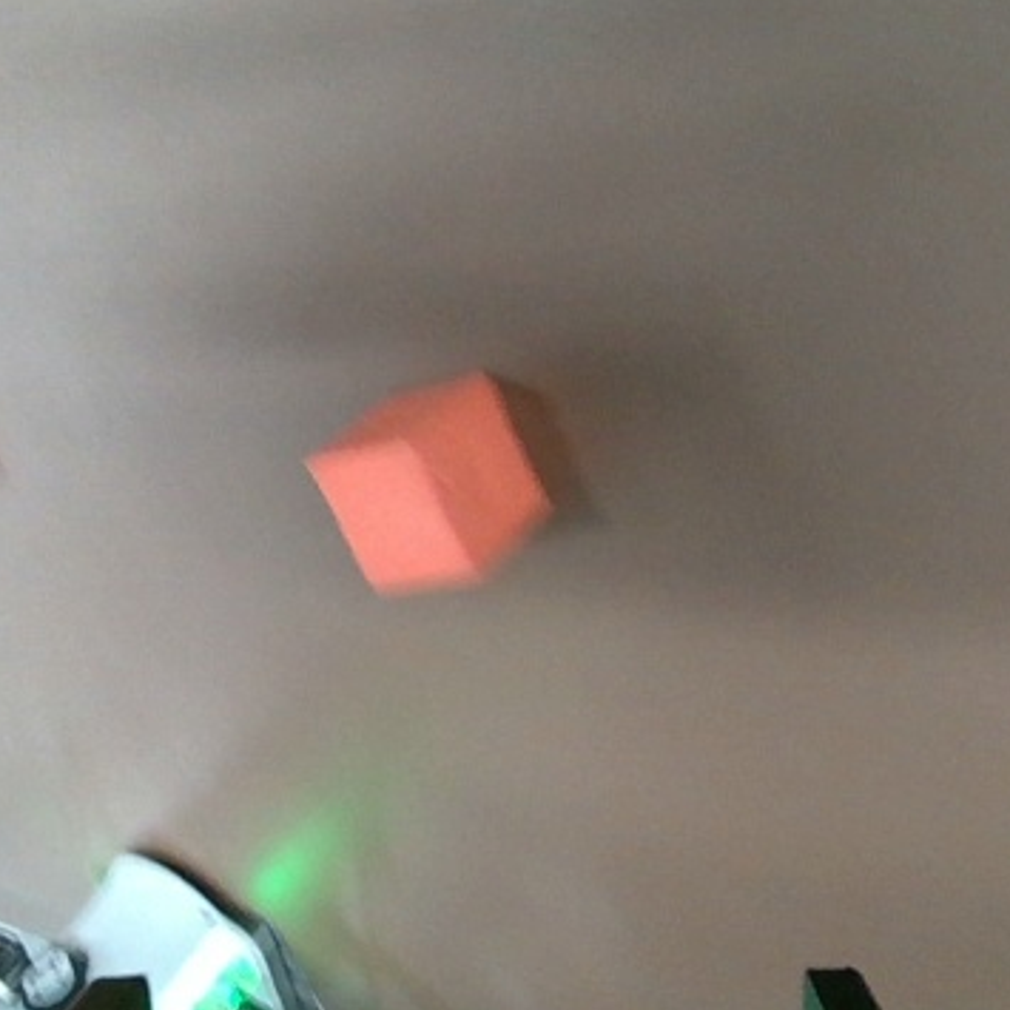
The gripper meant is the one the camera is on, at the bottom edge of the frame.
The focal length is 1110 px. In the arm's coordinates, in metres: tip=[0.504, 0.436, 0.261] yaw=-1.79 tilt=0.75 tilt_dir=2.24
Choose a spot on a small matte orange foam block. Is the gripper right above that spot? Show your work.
Small matte orange foam block: pixel (428, 482)
Where the gripper would land: (940, 309)
Offset right in the picture ≈ -0.155 m
Offset up in the picture ≈ -0.074 m
Picture right, in the arm's axes = (cos(yaw), sin(yaw)) = (cos(-1.79), sin(-1.79)) = (-0.217, -0.976)
Picture up, in the arm's axes = (-sin(yaw), cos(yaw)) = (0.976, -0.217)
Move = offset right × picture right + offset up × picture up = -0.155 × (-0.217, -0.976) + (-0.074) × (0.976, -0.217) = (-0.039, 0.167) m
New position = tip + move = (0.504, 0.436) + (-0.039, 0.167) = (0.465, 0.603) m
Length of the move = √((-0.039)² + 0.167²) = 0.171 m
Lined up (within 0.02 m)? 0.171 ≥ 0.02, so no
